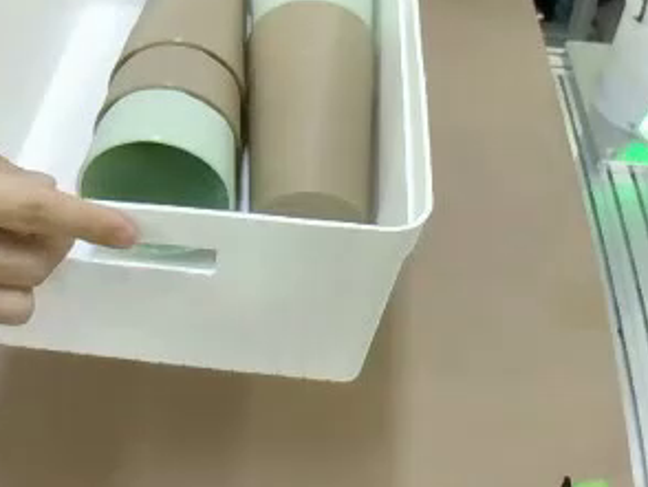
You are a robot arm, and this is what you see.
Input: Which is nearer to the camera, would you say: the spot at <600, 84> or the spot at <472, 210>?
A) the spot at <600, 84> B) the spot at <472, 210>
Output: B) the spot at <472, 210>
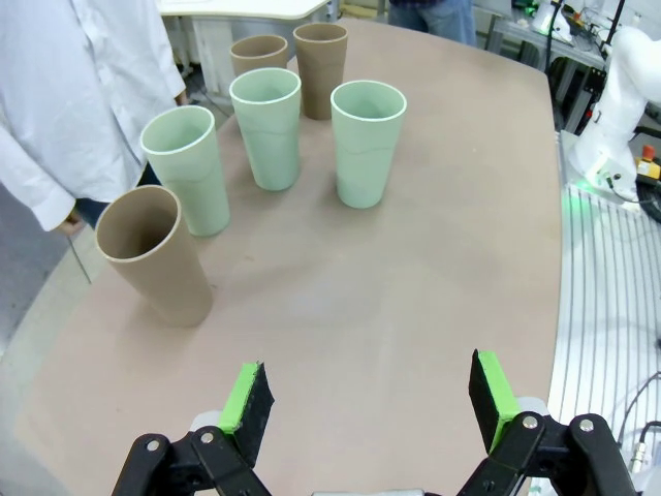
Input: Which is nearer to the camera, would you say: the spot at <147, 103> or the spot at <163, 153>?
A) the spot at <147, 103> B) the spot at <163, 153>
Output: B) the spot at <163, 153>
